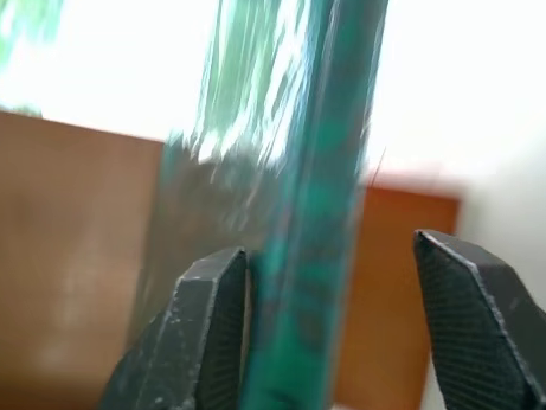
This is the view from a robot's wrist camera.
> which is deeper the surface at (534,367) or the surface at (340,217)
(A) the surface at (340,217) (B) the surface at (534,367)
(A) the surface at (340,217)
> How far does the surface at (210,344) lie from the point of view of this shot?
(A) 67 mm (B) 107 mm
(A) 67 mm
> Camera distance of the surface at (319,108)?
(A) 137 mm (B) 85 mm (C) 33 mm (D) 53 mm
(B) 85 mm
